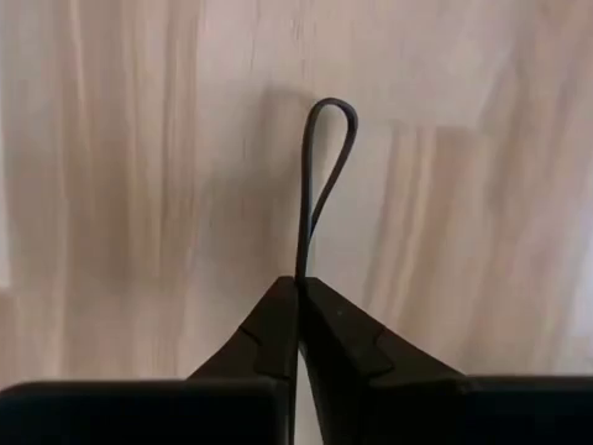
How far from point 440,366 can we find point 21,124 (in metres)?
0.122

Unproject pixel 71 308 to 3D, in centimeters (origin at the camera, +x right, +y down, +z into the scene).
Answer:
(-7.1, 2.7, 11.9)

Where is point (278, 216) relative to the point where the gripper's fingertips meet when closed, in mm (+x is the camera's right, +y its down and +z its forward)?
(-7, -20, 8)

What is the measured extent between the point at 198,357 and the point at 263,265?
0.037 meters

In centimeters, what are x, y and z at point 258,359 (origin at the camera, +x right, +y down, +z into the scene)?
(-0.6, 2.1, 6.2)

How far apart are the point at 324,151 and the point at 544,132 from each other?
0.062 meters

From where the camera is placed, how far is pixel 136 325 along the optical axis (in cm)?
12.2

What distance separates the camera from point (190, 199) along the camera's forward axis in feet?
0.378

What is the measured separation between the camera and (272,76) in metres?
0.110

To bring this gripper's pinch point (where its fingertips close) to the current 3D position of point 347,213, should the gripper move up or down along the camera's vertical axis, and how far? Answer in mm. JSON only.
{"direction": "up", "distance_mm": 21}

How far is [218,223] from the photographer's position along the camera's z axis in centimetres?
11.7

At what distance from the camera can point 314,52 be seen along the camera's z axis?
4.30 inches

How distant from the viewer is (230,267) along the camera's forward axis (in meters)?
0.120

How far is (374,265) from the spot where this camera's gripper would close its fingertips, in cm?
2.5

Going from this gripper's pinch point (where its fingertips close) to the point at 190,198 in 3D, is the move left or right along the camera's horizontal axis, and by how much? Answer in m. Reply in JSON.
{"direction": "left", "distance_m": 0.033}

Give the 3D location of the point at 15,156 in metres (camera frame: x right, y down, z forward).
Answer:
(-0.082, -0.019, 0.110)

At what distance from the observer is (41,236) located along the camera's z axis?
11.5 cm

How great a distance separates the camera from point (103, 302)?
120mm

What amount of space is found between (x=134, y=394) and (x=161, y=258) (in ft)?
0.294

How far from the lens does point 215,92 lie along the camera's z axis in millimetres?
110

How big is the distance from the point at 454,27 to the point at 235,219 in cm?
8.0

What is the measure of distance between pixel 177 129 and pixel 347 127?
48mm
